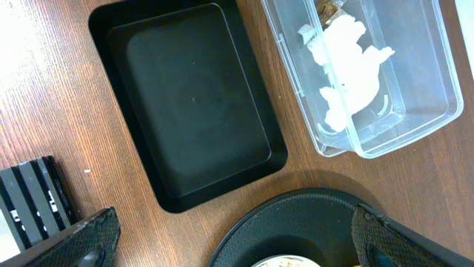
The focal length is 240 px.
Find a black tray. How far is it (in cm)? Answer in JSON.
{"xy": [173, 44], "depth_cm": 33.9}
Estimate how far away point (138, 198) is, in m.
0.332
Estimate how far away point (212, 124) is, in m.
0.354
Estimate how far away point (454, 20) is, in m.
0.467
